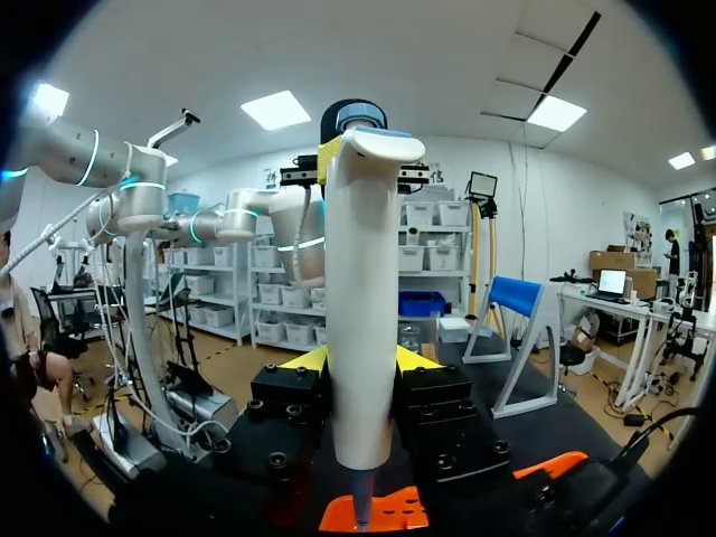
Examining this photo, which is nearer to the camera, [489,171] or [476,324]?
[476,324]

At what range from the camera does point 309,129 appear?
2.530 metres

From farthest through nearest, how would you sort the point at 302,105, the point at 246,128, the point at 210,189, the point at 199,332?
1. the point at 210,189
2. the point at 199,332
3. the point at 246,128
4. the point at 302,105

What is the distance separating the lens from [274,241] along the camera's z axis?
9.608ft

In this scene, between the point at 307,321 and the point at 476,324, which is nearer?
the point at 476,324

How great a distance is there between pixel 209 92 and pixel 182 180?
2.845 meters

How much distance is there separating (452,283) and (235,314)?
2595 millimetres

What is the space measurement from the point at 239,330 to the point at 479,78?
370.7cm

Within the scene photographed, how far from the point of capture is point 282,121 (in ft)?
7.335

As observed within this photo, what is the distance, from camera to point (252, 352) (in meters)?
2.332

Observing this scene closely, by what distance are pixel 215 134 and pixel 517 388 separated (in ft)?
11.746

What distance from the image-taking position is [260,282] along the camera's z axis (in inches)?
117.06

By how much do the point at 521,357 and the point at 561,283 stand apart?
7.617 ft

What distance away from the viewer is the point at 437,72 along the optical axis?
144.3cm

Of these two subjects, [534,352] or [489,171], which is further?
[489,171]

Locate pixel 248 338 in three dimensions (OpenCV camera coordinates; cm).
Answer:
(-151.9, 103.2, 277.6)

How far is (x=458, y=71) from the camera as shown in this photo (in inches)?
54.16

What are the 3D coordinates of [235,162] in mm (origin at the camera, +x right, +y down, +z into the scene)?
(-2048, -1582, 3171)

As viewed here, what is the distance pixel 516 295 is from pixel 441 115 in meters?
2.434

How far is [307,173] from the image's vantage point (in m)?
0.196

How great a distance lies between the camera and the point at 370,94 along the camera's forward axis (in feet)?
6.159

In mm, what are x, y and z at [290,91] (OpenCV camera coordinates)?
(-694, -1627, 1757)

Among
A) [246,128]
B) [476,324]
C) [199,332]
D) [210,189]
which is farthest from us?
[210,189]
